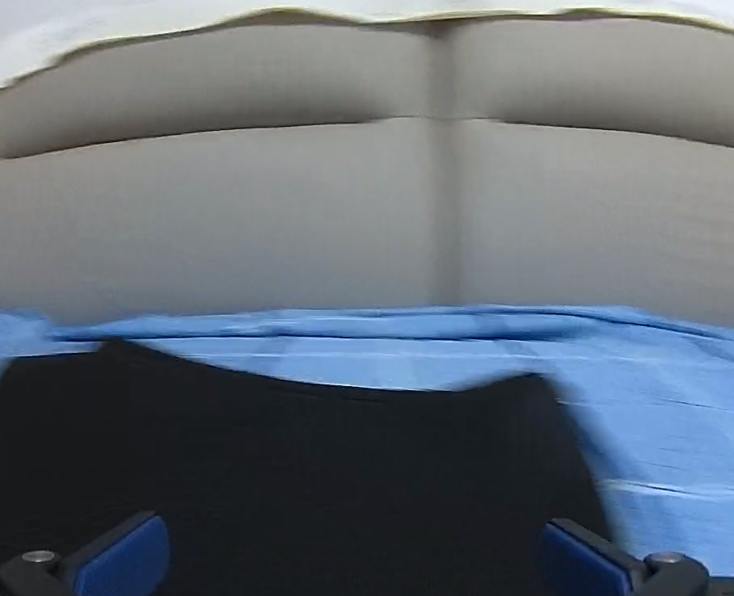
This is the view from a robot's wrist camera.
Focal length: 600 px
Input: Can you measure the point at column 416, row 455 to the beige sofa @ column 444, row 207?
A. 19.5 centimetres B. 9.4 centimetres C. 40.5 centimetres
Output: C
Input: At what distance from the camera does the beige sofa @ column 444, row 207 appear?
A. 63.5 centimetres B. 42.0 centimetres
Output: A
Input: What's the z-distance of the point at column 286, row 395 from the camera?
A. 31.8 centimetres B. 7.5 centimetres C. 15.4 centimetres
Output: A
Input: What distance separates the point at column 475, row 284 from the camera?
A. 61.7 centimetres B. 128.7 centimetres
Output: A
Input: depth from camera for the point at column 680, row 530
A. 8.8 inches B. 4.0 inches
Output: A
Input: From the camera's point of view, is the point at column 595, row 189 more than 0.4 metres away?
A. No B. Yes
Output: B
